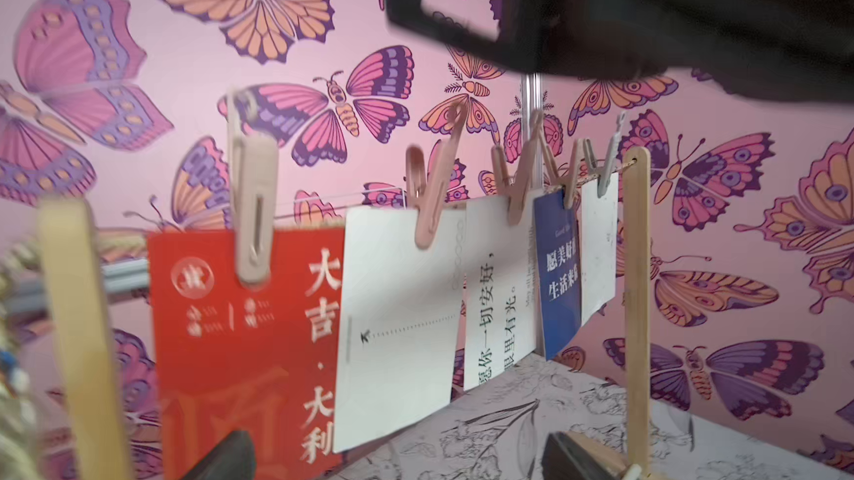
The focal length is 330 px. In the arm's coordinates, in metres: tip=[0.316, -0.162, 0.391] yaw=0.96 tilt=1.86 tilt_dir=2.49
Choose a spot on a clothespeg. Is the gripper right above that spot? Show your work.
Clothespeg: at (252, 150)
Going straight down, the gripper lands: below the image
Error right in the image: about -0.045 m
Error up in the image: about 0.047 m
Image right, in the arm's axes = (cos(yaw), sin(yaw)) = (cos(0.96), sin(0.96)) = (0.574, 0.819)
Image up, in the arm's axes = (-sin(yaw), cos(yaw)) = (-0.819, 0.574)
Move = error right * image right + error up * image up = -0.045 * (0.574, 0.819) + 0.047 * (-0.819, 0.574) = (-0.064, -0.010) m
Target = tip + move = (0.316, -0.162) + (-0.064, -0.010) = (0.252, -0.172) m
Distance to move = sqrt((-0.064)^2 + (-0.010)^2) = 0.065 m
Lined up (within 0.02 m)? 0.065 >= 0.02, so no
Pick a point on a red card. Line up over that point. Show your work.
Red card: at (245, 344)
Going straight down, the gripper lands: below the image
Error right in the image: about -0.064 m
Error up in the image: about 0.049 m
Image right, in the arm's axes = (cos(yaw), sin(yaw)) = (cos(0.96), sin(0.96)) = (0.574, 0.819)
Image up, in the arm's axes = (-sin(yaw), cos(yaw)) = (-0.819, 0.574)
Move = error right * image right + error up * image up = -0.064 * (0.574, 0.819) + 0.049 * (-0.819, 0.574) = (-0.077, -0.024) m
Target = tip + move = (0.316, -0.162) + (-0.077, -0.024) = (0.239, -0.186) m
Distance to move = sqrt((-0.077)^2 + (-0.024)^2) = 0.081 m
Lined up already (within 0.02 m)? 0.081 >= 0.02, so no
